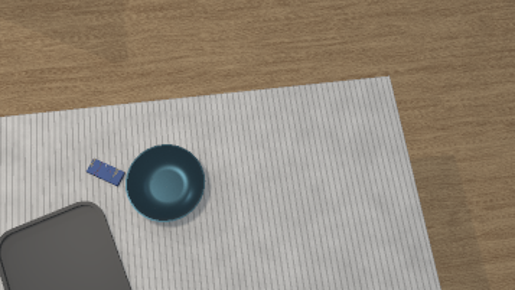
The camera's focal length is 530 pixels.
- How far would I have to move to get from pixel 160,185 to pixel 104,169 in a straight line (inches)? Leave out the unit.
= 4.6
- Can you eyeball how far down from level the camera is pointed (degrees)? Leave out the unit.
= 73
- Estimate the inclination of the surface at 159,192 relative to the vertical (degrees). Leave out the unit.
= 90
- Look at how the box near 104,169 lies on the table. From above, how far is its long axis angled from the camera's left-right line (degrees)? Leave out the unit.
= 23
